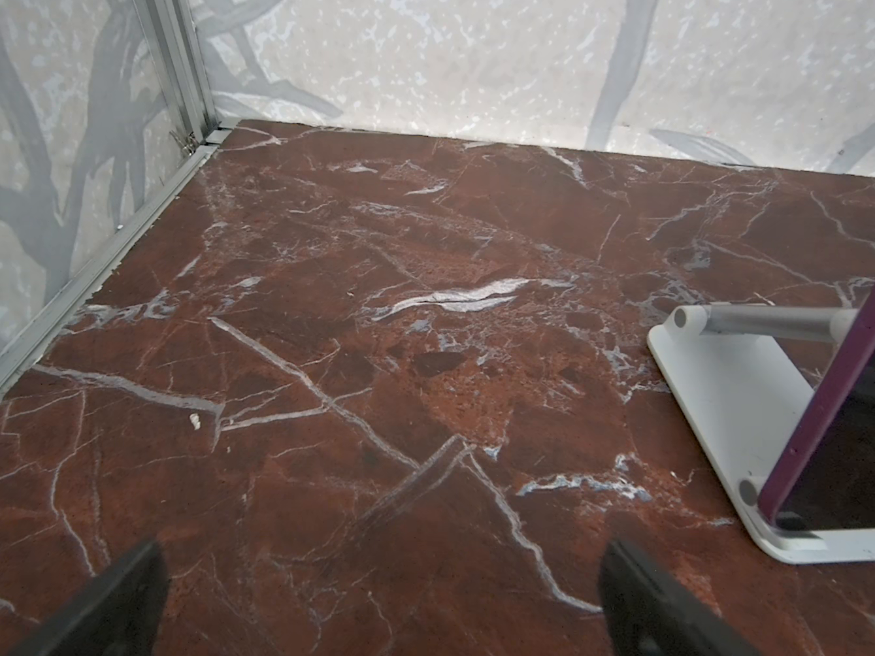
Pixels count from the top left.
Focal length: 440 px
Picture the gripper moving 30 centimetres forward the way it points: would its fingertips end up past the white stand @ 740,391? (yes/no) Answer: yes
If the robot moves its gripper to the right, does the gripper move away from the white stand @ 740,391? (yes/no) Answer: no
